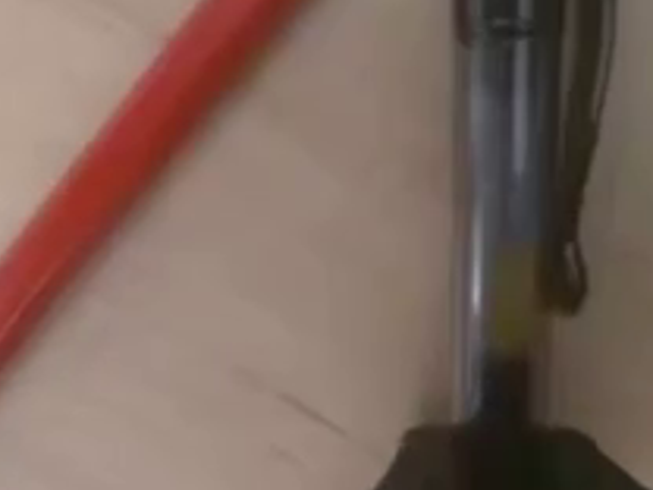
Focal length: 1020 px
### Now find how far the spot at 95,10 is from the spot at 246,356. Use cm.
The distance separating the spot at 246,356 and the spot at 95,10 is roughly 3.5 cm.

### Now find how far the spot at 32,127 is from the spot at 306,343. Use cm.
The distance separating the spot at 306,343 and the spot at 32,127 is roughly 3.3 cm.

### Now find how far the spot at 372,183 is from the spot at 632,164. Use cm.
The distance separating the spot at 632,164 and the spot at 372,183 is roughly 2.4 cm.

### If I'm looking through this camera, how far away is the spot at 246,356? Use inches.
The spot at 246,356 has a depth from the camera of 3.9 in.

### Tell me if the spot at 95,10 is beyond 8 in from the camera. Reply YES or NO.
NO

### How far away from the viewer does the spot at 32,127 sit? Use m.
The camera sees the spot at 32,127 at a depth of 0.099 m.

